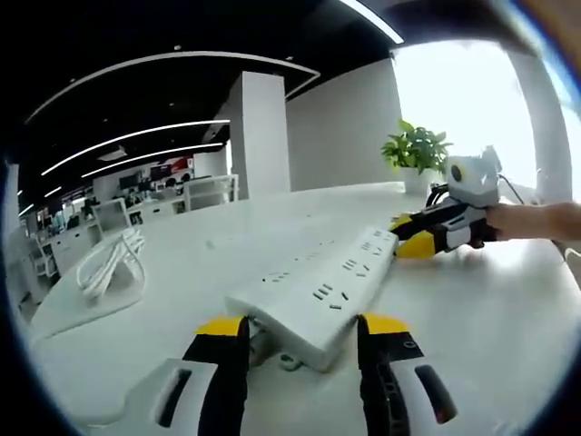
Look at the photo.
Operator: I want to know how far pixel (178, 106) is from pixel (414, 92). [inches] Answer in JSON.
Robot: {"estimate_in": 169.3}
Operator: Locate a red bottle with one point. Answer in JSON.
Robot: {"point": null}
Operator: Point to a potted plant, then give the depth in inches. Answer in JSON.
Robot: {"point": [417, 150], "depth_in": 26.8}
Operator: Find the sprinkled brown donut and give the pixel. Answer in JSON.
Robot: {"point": null}
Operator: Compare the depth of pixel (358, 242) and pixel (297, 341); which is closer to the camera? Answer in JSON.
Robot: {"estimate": "pixel (297, 341)"}
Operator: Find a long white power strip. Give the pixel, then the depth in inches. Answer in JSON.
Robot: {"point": [350, 273], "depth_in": 5.2}
